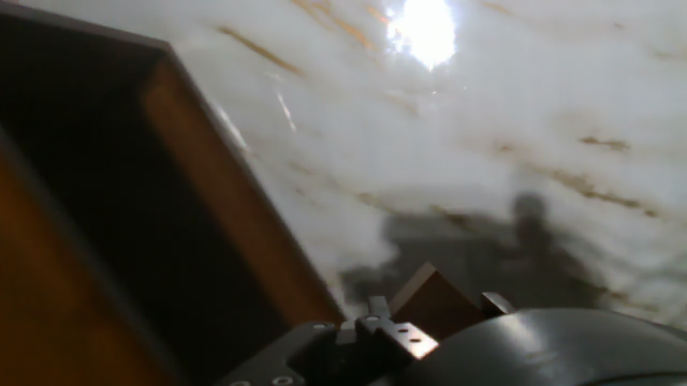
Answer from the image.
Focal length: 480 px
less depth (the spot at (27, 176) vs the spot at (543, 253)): The spot at (27, 176)
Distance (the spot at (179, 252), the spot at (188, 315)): 7cm
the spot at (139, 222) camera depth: 49cm
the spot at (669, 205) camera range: 45cm
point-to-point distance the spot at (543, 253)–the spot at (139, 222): 40cm
